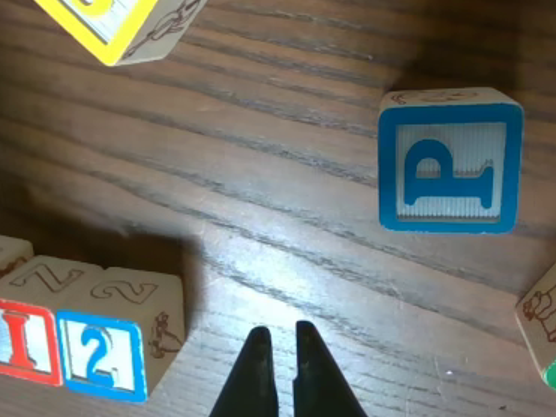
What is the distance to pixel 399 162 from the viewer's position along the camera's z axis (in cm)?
10.9

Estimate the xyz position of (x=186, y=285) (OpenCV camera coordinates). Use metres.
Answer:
(-0.032, 0.027, 0.170)

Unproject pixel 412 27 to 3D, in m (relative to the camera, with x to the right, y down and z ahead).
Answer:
(0.035, -0.047, 0.126)

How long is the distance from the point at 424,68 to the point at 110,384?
13.3 cm

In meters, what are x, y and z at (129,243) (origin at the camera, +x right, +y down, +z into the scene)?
(-0.052, 0.012, 0.170)

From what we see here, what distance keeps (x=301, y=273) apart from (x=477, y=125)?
7.6 centimetres

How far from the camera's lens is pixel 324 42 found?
132 millimetres

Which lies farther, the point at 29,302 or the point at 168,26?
the point at 29,302

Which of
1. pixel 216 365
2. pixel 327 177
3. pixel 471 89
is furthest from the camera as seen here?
pixel 216 365

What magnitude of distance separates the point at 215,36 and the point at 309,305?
8.9 centimetres

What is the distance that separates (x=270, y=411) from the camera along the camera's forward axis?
0.07 metres

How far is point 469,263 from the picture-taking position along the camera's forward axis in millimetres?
144

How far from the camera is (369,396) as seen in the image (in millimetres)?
169

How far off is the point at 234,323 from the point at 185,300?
0.76 inches

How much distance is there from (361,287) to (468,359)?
0.132ft

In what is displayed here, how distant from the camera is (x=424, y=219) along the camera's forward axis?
112 mm

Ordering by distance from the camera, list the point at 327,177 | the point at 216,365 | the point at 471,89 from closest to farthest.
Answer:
the point at 471,89
the point at 327,177
the point at 216,365

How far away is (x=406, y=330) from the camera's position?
0.16 m

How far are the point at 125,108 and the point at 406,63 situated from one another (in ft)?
0.28

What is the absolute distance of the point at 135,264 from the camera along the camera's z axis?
17.2cm

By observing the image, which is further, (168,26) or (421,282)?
(421,282)

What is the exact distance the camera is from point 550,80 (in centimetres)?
12.3

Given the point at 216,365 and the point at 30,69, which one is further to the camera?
the point at 216,365
